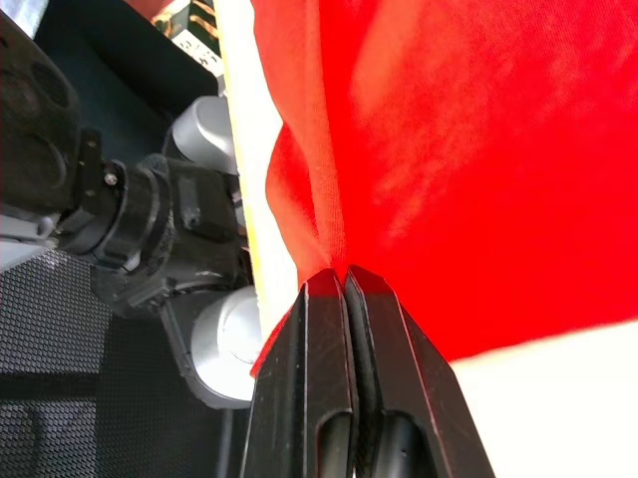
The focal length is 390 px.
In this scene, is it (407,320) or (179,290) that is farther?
(179,290)

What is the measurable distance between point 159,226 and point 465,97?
0.749 feet

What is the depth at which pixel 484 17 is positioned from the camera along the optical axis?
0.119 m

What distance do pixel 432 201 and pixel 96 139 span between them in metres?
0.222

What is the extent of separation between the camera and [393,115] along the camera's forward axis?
11.8 centimetres

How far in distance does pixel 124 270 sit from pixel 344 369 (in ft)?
0.887

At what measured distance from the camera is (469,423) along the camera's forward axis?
0.057 m

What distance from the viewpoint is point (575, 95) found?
0.382 ft

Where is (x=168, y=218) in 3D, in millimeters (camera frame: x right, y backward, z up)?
(-110, -284, 14)

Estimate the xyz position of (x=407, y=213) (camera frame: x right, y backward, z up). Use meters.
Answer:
(0.025, -0.113, 0.007)

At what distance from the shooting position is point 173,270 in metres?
0.284

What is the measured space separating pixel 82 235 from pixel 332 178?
207 millimetres

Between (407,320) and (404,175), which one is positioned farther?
(404,175)

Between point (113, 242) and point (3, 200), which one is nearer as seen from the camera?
point (3, 200)

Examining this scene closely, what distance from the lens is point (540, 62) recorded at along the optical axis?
4.64 inches

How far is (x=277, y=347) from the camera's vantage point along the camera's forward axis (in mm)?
67

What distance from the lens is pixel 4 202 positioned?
163mm

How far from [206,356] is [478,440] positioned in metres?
0.256

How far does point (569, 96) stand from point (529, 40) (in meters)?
0.021

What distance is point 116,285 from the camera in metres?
0.299

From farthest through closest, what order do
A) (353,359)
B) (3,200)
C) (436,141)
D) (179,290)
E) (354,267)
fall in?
(179,290) → (3,200) → (436,141) → (354,267) → (353,359)

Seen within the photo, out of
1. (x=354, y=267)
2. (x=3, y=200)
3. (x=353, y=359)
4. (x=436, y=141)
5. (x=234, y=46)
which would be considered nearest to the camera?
(x=353, y=359)

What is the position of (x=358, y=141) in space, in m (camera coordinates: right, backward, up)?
(0.012, -0.121, 0.030)
